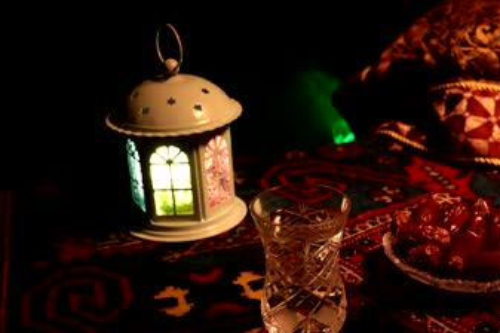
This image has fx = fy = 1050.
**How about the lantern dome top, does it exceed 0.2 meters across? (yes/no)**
No

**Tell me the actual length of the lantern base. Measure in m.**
0.092 meters

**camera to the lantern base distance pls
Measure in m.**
0.833 meters

